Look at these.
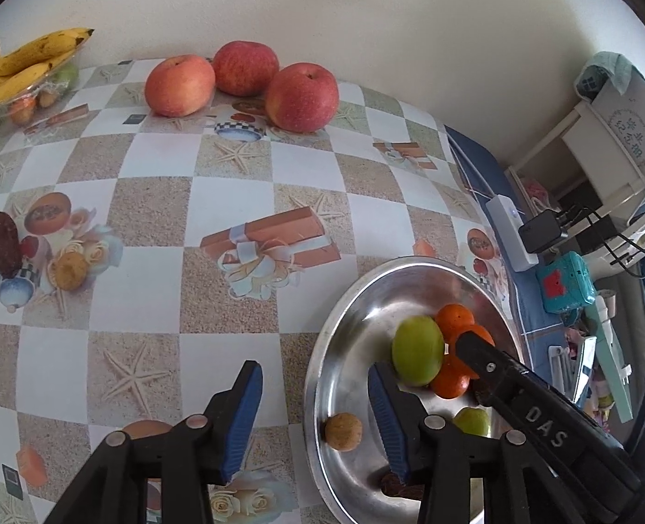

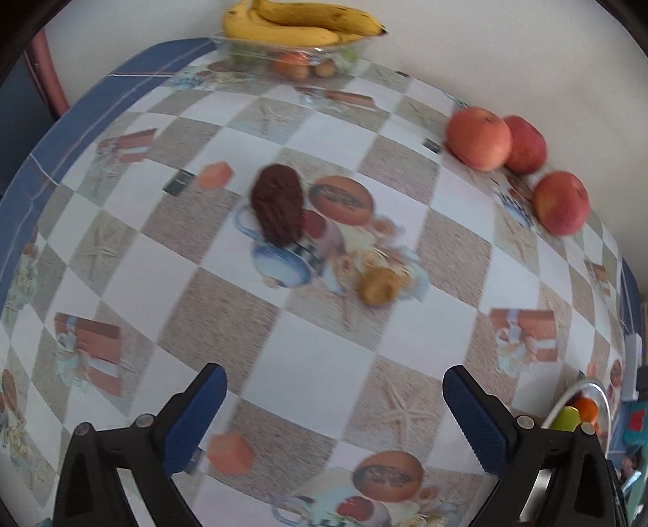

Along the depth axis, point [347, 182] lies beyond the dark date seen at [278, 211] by 4.1 cm.
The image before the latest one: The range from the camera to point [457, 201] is 32.3 cm.
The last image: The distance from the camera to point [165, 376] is 13.3 cm.
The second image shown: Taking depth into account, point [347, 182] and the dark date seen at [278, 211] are 7.0 cm apart.
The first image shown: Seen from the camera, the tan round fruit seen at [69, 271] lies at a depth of 12.7 cm.
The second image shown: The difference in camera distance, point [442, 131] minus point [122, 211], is 8.5 cm.
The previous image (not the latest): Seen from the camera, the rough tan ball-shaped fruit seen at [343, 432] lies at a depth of 14.5 cm.
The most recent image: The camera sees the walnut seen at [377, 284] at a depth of 15.2 cm.
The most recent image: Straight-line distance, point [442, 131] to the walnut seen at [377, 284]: 22.6 cm.
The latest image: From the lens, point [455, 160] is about 23.5 cm away.
